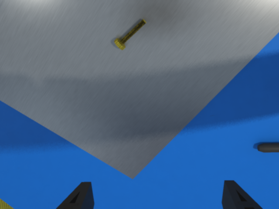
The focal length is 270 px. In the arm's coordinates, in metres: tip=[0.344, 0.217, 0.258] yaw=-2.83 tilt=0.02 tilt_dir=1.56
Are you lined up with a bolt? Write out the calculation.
Bolt: pixel (129, 35)
Going straight down, the gripper lands at: (156, 59)
Error right in the picture ≈ -0.030 m
Error up in the picture ≈ 0.031 m
Picture right, in the arm's axes = (cos(yaw), sin(yaw)) = (cos(-2.83), sin(-2.83)) = (-0.952, -0.307)
Picture up, in the arm's axes = (-sin(yaw), cos(yaw)) = (0.307, -0.952)
Move = error right × picture right + error up × picture up = -0.030 × (-0.952, -0.307) + 0.031 × (0.307, -0.952) = (0.038, -0.020) m
Goal = tip + move = (0.344, 0.217) + (0.038, -0.020) = (0.382, 0.197) m
Length of the move = √(0.038² + (-0.020)²) = 0.043 m
Lined up (within 0.02 m)? 0.043 ≥ 0.02, so no
